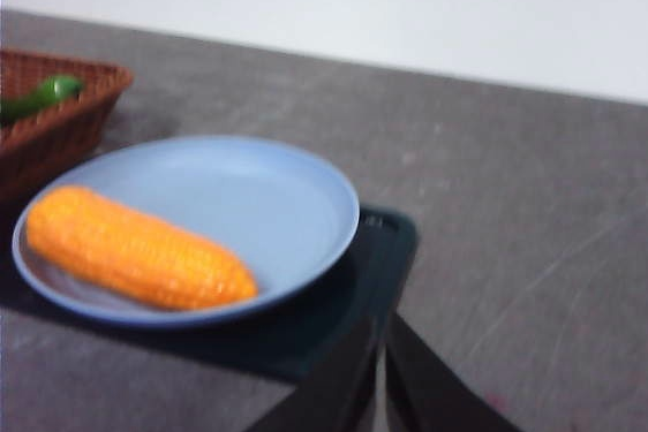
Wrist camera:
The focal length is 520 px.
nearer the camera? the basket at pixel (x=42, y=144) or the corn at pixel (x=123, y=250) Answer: the corn
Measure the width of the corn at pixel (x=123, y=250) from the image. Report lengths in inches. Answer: 1.7 in
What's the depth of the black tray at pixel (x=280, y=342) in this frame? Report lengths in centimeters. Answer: 27.0 cm
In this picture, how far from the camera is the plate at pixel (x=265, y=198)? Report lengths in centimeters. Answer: 37.7 cm
